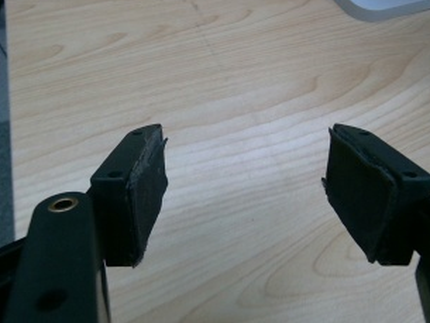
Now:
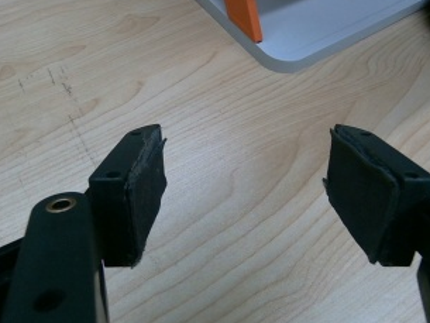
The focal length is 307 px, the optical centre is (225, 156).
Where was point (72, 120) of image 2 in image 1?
[198, 26]
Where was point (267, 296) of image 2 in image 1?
hidden
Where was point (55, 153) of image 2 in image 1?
[186, 43]
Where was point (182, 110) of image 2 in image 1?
[280, 32]
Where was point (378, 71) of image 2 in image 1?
out of view
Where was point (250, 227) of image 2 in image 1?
[326, 112]
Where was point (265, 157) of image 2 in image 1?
[343, 72]
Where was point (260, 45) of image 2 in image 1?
out of view
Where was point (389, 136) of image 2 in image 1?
out of view
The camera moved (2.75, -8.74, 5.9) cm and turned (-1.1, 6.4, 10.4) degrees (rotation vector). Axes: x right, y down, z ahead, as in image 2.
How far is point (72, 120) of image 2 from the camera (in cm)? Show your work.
Match in image 1: (198, 26)
Lens distortion: small
Corrected for the turn = (198, 26) rotated by (1.1, -6.4, -10.4) degrees = (138, 27)
Disparity in y = 27 - 120 = -93 px
Pixels from centre = 27 - 156 = -129 px
Depth = (focal length · move down - pixels from centre · move ahead) / disparity = (307 · (-8.74) - (-129) · 5.9) / (-93) = (-2683.18 - (-761.1)) / (-93) = -1922.08 / (-93) = 20.7 cm
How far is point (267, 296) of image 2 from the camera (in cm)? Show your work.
Match in image 1: hidden, so can't triangulate
Depth by eye ≈ 15.4 cm
